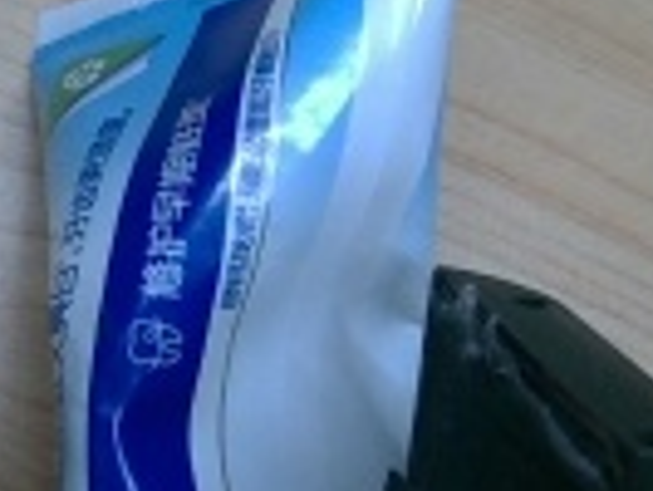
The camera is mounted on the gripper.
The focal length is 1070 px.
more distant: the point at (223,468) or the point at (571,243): The point at (571,243)
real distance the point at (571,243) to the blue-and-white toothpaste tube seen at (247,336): 7.1 centimetres
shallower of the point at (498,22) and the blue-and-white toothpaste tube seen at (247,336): The blue-and-white toothpaste tube seen at (247,336)
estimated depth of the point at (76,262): 10.0 centimetres
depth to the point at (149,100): 11.2 centimetres
